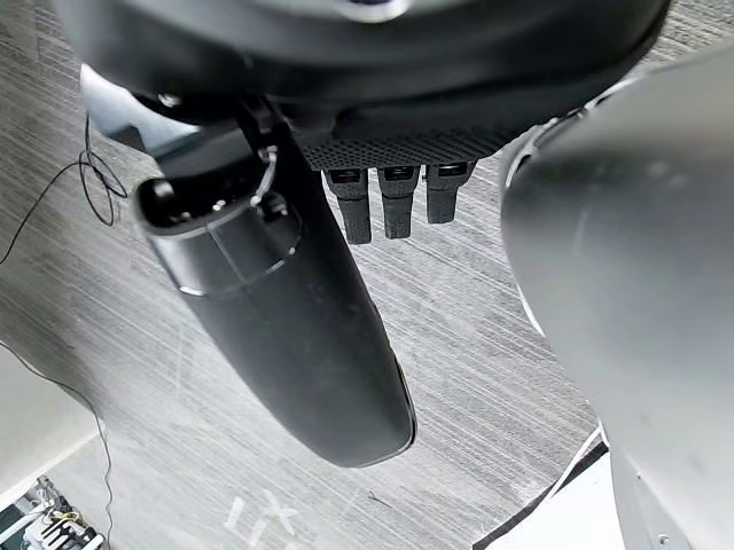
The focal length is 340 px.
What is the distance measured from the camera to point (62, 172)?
104.7 centimetres

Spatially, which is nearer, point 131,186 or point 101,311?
point 131,186

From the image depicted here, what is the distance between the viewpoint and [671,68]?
79 millimetres

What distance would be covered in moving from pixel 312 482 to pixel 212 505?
2.334 ft

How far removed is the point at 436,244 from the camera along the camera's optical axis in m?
0.644

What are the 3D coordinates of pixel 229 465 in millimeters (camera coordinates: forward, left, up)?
(1303, 506, -677)

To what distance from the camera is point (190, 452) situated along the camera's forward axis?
4.607ft

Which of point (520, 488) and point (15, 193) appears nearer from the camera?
point (520, 488)

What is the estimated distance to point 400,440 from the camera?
9.0 cm

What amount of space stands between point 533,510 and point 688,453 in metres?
0.900

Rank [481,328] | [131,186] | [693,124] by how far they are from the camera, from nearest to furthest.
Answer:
1. [693,124]
2. [481,328]
3. [131,186]

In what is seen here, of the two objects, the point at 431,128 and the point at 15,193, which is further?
the point at 15,193

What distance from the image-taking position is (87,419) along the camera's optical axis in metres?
1.543

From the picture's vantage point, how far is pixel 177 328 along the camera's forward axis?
3.634ft

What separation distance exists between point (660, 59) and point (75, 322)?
1.922 meters

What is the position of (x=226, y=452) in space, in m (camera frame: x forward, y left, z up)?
(1.274, 0.508, -0.611)

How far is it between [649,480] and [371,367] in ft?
0.237

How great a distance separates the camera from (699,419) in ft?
0.202

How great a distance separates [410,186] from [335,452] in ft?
0.323

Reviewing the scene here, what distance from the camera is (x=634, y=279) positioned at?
0.232ft

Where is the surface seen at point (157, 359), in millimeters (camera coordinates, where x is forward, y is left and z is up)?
(1239, 739, -263)

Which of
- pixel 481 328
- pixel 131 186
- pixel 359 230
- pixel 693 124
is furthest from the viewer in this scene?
pixel 131 186

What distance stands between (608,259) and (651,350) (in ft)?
0.067
